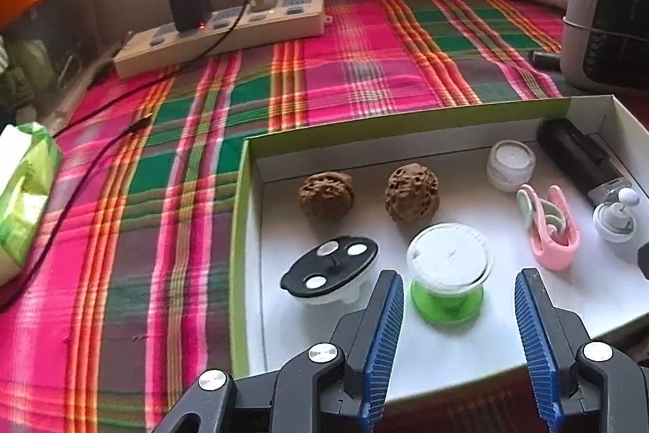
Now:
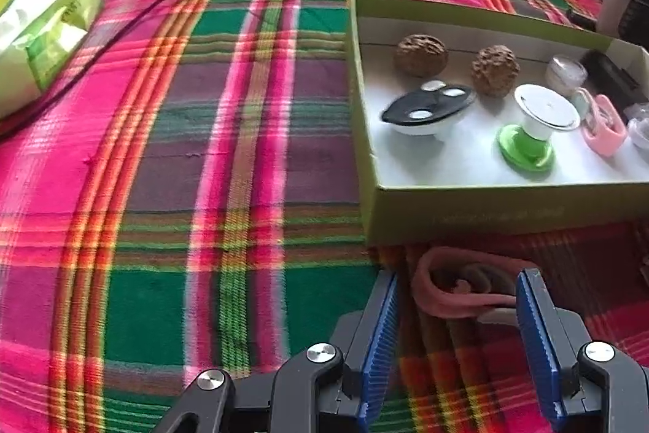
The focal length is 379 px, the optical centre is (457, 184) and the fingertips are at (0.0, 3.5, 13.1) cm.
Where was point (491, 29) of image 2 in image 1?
[412, 131]
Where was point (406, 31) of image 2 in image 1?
[312, 163]
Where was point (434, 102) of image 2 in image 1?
[332, 265]
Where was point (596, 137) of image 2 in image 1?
[543, 251]
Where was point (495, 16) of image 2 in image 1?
[415, 115]
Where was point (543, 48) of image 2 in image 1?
[483, 134]
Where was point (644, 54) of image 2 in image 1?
[615, 103]
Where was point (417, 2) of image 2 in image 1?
[323, 120]
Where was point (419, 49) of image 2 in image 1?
[316, 195]
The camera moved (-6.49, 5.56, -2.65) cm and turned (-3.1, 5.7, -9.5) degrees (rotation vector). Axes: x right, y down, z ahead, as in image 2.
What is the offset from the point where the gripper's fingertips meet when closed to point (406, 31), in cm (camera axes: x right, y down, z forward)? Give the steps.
Match in image 1: (312, 163)
Lens distortion: small
Without the rotation = (312, 163) rotated by (3.1, -5.7, 9.5) degrees = (274, 113)
Parallax in x = 274 - 406 = -132 px
Pixels from centre = 274 - 457 = -183 px
Depth = (focal length × move right - pixels from centre × move ahead) / parallax = (379 × (-6.49) - (-183) × (-2.65)) / (-132) = (-2459.71 - 484.95) / (-132) = -2944.66 / (-132) = 22.3 cm
Right of the camera ≈ -3.2 cm
Down from the camera ≈ -9.6 cm
From the fingertips = (right, down, depth) - fingertips = (-3.2, -9.6, 22.3) - (0.0, 3.5, 13.1) = (-3.2, -13.1, 9.2) cm
Would the fingertips close on that exact spot? no
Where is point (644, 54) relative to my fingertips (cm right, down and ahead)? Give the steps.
Match in image 1: (615, 103)
Lens distortion: too large to triangulate
Depth ≈ 28.0 cm
Right of the camera ≈ 15.9 cm
Down from the camera ≈ -11.0 cm
From the fingertips = (right, down, depth) - fingertips = (15.9, -11.0, 28.0) - (0.0, 3.5, 13.1) = (15.9, -14.5, 14.9) cm
Would the fingertips close on that exact spot? no
